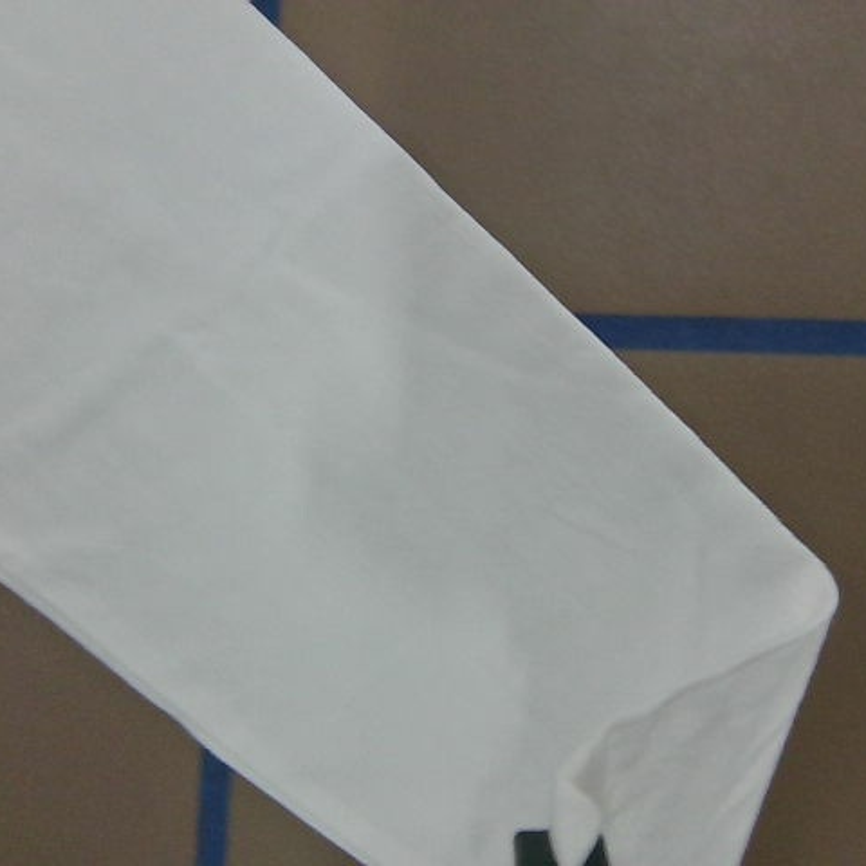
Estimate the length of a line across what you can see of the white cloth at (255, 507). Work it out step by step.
True span ≈ 16.7 cm
Opposite edges: (114, 668), (491, 241)
Span in pixels = sqrt((491 - 114)^2 + (668 - 241)^2) = 570 px
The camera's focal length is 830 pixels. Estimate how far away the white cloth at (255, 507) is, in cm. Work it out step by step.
Distance from the camera = focal length * true span / span in pixels = 830 * 16.7 / 570 = 24.3 cm
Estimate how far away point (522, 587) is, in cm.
23.6
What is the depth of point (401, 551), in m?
0.240
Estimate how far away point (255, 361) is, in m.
0.246
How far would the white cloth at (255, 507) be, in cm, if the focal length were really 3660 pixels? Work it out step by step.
Distance from the camera = focal length * true span / span in pixels = 3660 * 16.7 / 570 = 107.2 cm
